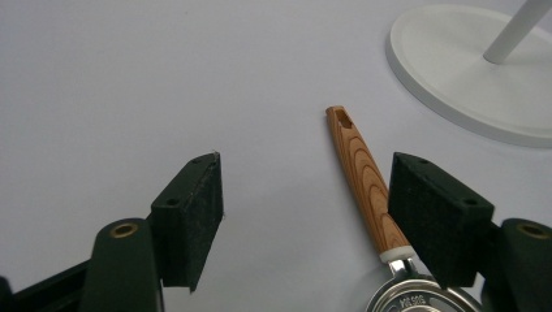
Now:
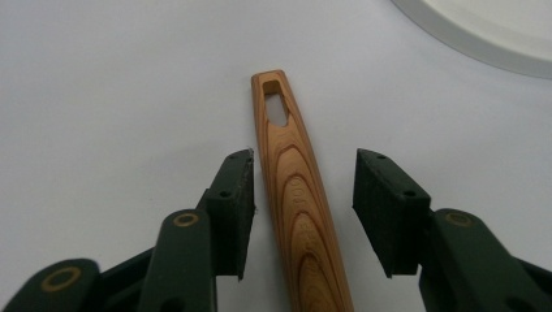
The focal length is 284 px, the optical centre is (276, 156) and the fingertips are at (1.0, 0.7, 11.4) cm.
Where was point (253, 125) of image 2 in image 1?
[330, 141]
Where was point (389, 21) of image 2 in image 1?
[405, 97]
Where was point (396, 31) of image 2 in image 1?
[410, 103]
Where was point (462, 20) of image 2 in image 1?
[449, 102]
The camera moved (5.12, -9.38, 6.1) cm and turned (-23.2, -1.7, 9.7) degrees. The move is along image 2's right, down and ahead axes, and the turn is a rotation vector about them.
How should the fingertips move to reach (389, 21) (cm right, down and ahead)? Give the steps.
Same point in image 1: (405, 97)
Lens distortion: small
Corrected for the turn = (405, 97) rotated by (23.2, 1.7, -9.7) degrees = (419, -74)
Disparity in y = -74 - 21 = -95 px
Pixels from centre = -74 - 156 = -230 px
Depth = (focal length * move down - pixels from centre * move ahead) / disparity = (284 * (-9.38) - (-230) * 6.1) / (-95) = (-2663.92 - (-1403)) / (-95) = -1260.92 / (-95) = 13.3 cm
Right of the camera = (x - centre x) * depth / focal length = (389 - 276) * 13.3 / 284 = 5.3 cm
Down from the camera = (y - centre y) * depth / focal length = (21 - 156) * 13.3 / 284 = -6.3 cm
Offset = (right, down, depth) - fingertips = (5.3, -6.3, 13.3) - (1.0, 0.7, 11.4) = (4.3, -7.0, 1.9) cm
Between the fingers? no
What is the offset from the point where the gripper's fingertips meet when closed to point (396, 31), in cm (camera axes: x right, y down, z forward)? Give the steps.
Same point in image 1: (410, 103)
Lens distortion: small
Corrected for the turn = (410, 103) rotated by (23.2, 1.7, -9.7) degrees = (425, -66)
Disparity in y = -66 - 31 = -97 px
Pixels from centre = -66 - 156 = -222 px
Depth = (focal length * move down - pixels from centre * move ahead) / disparity = (284 * (-9.38) - (-222) * 6.1) / (-97) = (-2663.92 - (-1354.2)) / (-97) = -1309.72 / (-97) = 13.5 cm
Right of the camera = (x - centre x) * depth / focal length = (396 - 276) * 13.5 / 284 = 5.7 cm
Down from the camera = (y - centre y) * depth / focal length = (31 - 156) * 13.5 / 284 = -5.9 cm
Offset = (right, down, depth) - fingertips = (5.7, -5.9, 13.5) - (1.0, 0.7, 11.4) = (4.7, -6.6, 2.1) cm
Between the fingers? no
